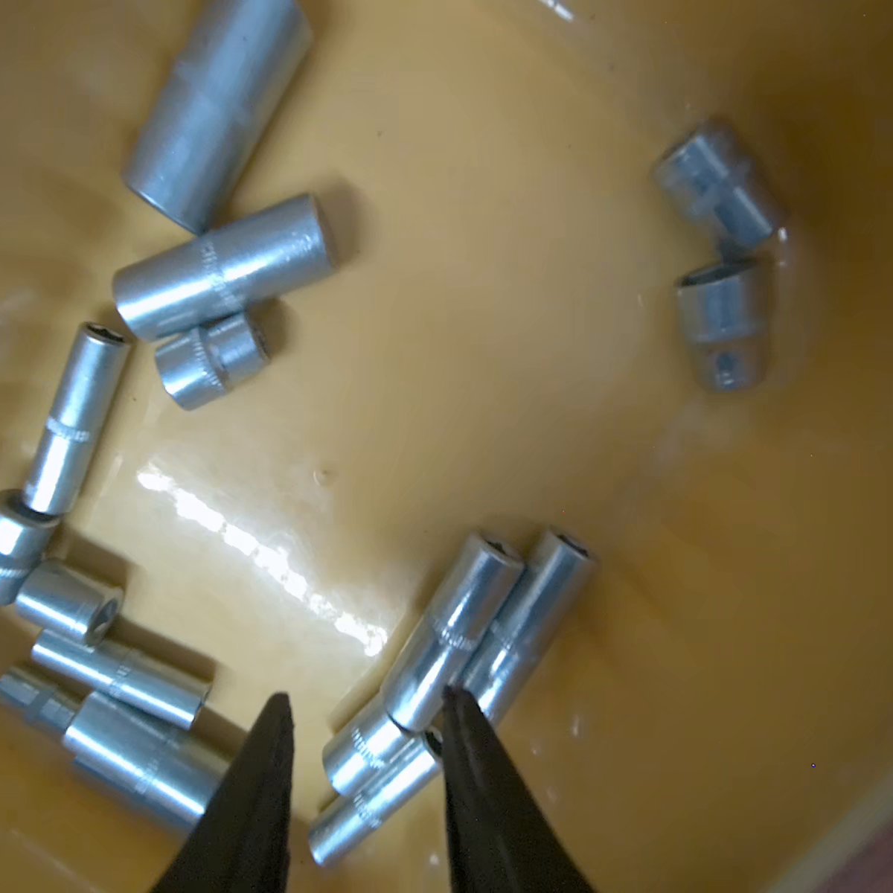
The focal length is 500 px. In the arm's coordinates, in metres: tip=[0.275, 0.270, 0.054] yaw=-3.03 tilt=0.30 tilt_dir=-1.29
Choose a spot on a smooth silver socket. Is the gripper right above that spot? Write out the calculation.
Smooth silver socket: pixel (267, 252)
Spot straight below the gripper: (391, 623)
Error right in the picture ≈ -0.026 m
Error up in the picture ≈ 0.084 m
Picture right, in the arm's axes = (cos(yaw), sin(yaw)) = (cos(-3.03), sin(-3.03)) = (-0.994, -0.111)
Picture up, in the arm's axes = (-sin(yaw), cos(yaw)) = (0.111, -0.994)
Move = error right × picture right + error up × picture up = -0.026 × (-0.994, -0.111) + 0.084 × (0.111, -0.994) = (0.035, -0.081) m
New position = tip + move = (0.275, 0.270) + (0.035, -0.081) = (0.310, 0.189) m
Distance to move = √(0.035² + (-0.081)²) = 0.088 m
Lined up (within 0.02 m)? 0.088 ≥ 0.02, so no
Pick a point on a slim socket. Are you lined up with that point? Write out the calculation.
Slim socket: pixel (98, 348)
Spot straight below the gripper: (391, 623)
Error right in the picture ≈ -0.068 m
Error up in the picture ≈ 0.066 m
Picture right, in the arm's axes = (cos(yaw), sin(yaw)) = (cos(-3.03), sin(-3.03)) = (-0.994, -0.111)
Picture up, in the arm's axes = (-sin(yaw), cos(yaw)) = (0.111, -0.994)
Move = error right × picture right + error up × picture up = -0.068 × (-0.994, -0.111) + 0.066 × (0.111, -0.994) = (0.075, -0.058) m
New position = tip + move = (0.275, 0.270) + (0.075, -0.058) = (0.350, 0.212) m
Distance to move = √(0.075² + (-0.058)²) = 0.095 m
Lined up (within 0.02 m)? 0.095 ≥ 0.02, so no
